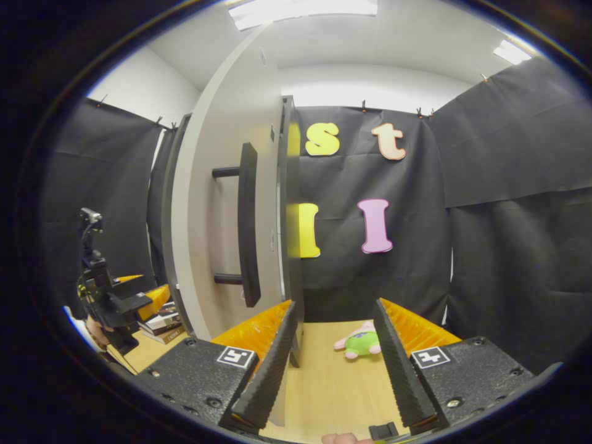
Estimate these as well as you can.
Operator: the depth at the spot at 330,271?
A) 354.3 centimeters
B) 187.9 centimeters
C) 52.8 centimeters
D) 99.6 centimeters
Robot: D)
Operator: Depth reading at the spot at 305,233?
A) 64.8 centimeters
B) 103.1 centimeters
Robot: B)
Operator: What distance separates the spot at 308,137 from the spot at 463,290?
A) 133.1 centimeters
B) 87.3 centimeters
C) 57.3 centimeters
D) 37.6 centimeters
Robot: A)
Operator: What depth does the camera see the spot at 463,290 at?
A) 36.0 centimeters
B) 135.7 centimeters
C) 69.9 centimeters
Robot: C)
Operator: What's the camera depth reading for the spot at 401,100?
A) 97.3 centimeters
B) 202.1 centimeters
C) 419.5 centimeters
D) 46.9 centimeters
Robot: A)
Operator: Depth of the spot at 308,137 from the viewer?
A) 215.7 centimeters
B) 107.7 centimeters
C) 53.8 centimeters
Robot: B)
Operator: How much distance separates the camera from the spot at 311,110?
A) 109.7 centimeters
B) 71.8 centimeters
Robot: A)
